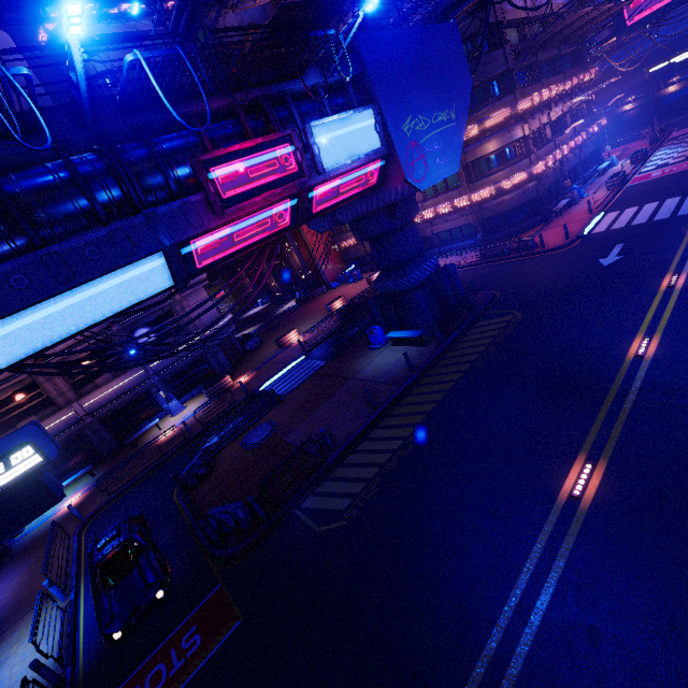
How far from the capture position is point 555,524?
26.7 feet

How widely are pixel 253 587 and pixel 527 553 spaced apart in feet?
25.4

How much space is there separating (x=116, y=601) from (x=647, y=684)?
13.2m

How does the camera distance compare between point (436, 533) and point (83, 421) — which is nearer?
point (436, 533)

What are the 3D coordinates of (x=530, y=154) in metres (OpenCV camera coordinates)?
(14.91, -15.17, 27.50)

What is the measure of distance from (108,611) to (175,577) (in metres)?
2.05

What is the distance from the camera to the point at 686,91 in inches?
1932

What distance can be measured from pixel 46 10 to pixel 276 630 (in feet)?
187

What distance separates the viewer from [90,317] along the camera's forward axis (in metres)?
9.16

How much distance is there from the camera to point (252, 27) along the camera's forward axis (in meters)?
10.7

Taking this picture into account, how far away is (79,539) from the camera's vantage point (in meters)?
17.2

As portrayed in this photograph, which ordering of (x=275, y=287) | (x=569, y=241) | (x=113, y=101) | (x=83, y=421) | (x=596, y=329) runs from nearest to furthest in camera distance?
1. (x=113, y=101)
2. (x=596, y=329)
3. (x=569, y=241)
4. (x=83, y=421)
5. (x=275, y=287)

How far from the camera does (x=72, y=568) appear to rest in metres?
15.0

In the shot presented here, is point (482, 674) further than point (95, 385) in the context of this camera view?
No

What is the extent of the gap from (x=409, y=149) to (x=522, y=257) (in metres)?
14.3

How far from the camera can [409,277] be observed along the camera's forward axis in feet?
62.4

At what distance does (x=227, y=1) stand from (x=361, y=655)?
1218 inches

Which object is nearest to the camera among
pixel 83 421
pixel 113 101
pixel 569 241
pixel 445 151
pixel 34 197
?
pixel 34 197

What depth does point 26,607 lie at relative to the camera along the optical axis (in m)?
13.9

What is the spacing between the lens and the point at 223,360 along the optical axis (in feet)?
101

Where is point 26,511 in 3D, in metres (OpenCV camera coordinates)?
(-6.24, 3.28, 6.76)

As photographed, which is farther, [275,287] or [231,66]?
[275,287]

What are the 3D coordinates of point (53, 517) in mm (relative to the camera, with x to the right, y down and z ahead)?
(-17316, 10338, 20484)
